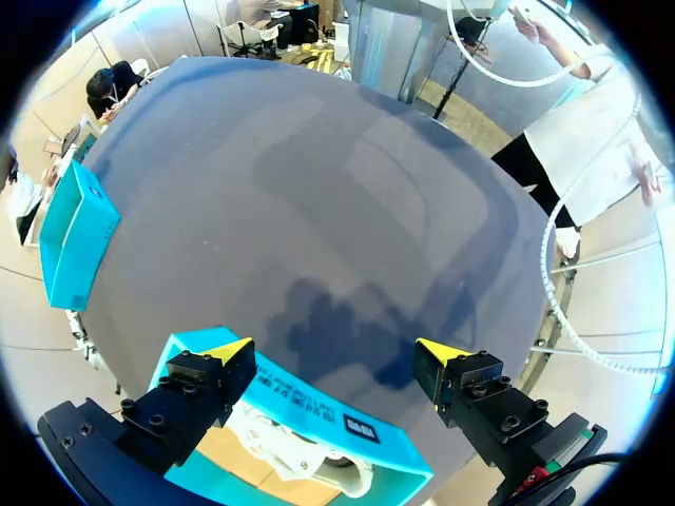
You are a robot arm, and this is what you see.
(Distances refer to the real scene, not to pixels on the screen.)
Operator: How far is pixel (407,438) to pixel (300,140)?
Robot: 59.3 cm
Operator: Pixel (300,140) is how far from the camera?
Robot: 41.2 cm
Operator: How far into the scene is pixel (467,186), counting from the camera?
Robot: 41.4 cm
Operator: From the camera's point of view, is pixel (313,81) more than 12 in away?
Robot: yes
